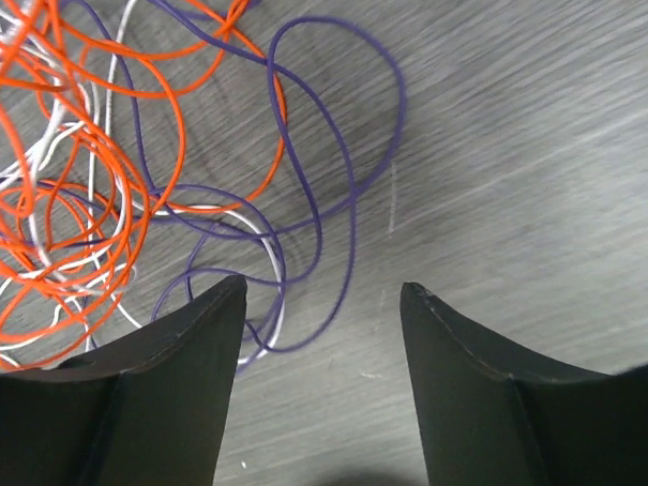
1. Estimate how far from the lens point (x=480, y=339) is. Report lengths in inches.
3.5 inches
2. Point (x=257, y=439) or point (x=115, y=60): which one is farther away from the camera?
point (x=257, y=439)
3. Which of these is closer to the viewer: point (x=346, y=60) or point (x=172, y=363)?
point (x=172, y=363)
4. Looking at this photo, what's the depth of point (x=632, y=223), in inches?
5.7 inches
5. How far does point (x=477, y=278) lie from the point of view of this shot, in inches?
6.4 inches
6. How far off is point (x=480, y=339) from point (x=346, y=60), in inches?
4.3 inches
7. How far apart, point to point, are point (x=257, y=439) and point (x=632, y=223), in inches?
7.6 inches
